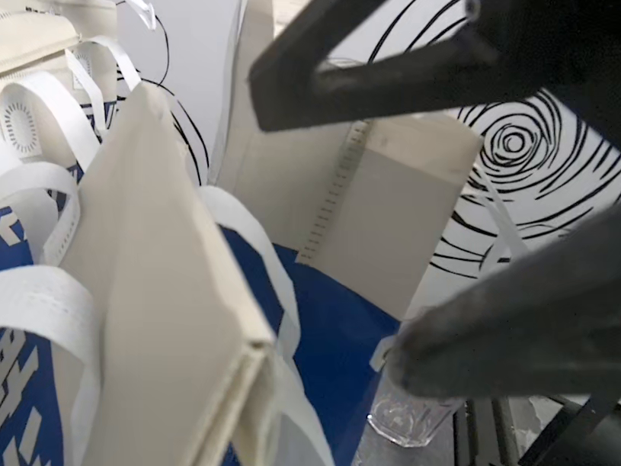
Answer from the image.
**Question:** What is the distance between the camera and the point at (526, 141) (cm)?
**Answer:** about 67.7cm

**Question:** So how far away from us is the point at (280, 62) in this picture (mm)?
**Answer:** about 119mm

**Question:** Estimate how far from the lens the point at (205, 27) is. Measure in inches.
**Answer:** about 27.6in

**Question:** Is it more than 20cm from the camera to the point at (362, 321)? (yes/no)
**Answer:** yes

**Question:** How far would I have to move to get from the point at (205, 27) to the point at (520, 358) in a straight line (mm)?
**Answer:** about 692mm

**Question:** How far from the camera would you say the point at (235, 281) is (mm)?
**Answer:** about 68mm

